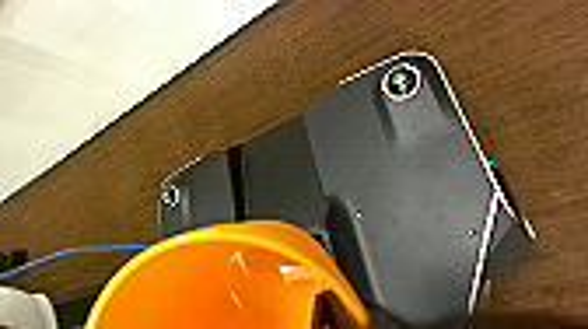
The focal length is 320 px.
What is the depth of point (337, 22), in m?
0.782
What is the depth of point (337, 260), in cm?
45.5
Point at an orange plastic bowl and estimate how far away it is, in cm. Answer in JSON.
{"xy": [232, 281], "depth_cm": 15.5}
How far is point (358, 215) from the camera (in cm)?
47.0
